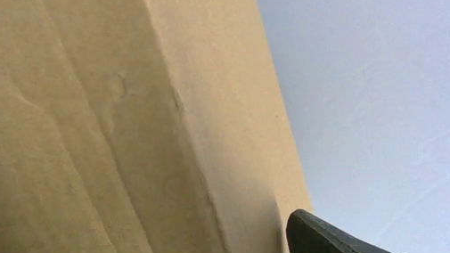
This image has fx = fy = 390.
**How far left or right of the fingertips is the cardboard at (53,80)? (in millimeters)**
left: 22 millimeters

